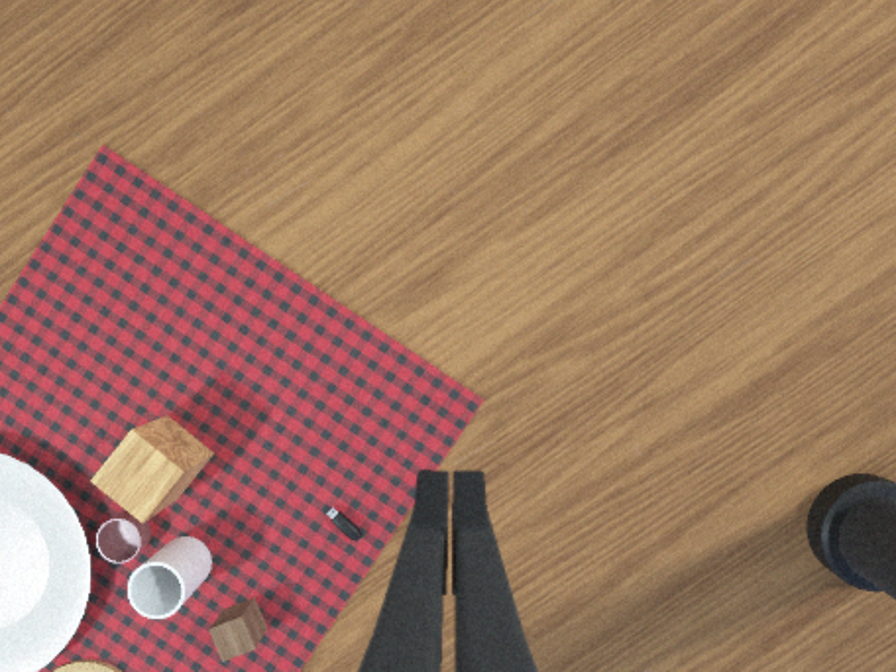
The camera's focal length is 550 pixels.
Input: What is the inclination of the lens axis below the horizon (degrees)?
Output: 86
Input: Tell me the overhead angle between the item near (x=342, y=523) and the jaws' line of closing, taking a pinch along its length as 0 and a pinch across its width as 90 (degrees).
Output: 42
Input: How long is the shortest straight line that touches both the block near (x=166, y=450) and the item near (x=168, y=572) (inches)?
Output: 1.2
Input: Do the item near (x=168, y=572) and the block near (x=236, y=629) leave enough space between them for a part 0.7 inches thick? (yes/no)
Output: yes
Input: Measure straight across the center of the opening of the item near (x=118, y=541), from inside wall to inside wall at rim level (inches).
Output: 1.3
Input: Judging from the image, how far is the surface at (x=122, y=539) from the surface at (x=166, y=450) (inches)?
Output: 4.4
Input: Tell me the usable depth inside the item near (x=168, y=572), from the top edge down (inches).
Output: 1.7
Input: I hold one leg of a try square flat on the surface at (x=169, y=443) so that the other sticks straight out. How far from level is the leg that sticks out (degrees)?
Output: 0
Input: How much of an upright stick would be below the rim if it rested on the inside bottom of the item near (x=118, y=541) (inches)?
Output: 0.5
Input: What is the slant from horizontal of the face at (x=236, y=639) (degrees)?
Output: 1
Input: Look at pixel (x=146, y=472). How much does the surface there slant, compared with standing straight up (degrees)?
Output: 90
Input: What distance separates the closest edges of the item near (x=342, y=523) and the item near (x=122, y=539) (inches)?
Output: 5.9
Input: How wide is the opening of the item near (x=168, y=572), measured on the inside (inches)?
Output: 1.5
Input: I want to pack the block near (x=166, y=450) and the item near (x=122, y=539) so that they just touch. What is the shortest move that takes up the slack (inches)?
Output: 1.1
